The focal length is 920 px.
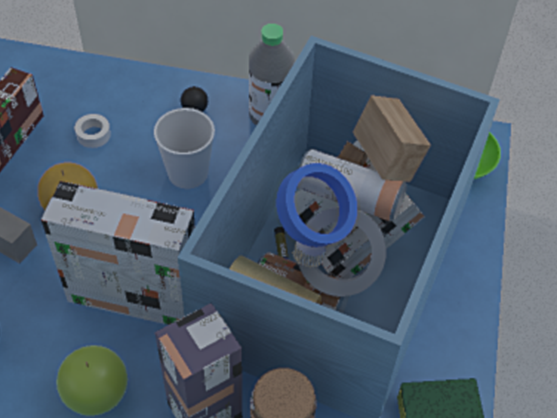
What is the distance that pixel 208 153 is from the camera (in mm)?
1281

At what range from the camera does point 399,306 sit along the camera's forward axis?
1.23 metres

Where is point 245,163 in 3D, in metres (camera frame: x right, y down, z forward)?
(-0.039, -0.054, 1.091)

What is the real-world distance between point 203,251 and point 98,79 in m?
0.51

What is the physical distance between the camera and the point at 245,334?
108.3 cm

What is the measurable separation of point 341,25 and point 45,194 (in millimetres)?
795

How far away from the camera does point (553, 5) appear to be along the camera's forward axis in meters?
2.60

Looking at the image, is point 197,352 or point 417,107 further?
point 417,107

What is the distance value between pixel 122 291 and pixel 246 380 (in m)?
0.19

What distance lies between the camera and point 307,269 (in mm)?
1136

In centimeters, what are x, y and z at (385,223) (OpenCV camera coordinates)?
(13.8, 1.8, 117.1)

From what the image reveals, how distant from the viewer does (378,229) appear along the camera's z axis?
1124 mm

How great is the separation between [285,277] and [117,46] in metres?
1.02

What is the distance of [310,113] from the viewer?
4.314 feet

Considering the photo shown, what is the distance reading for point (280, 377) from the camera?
1.00 meters
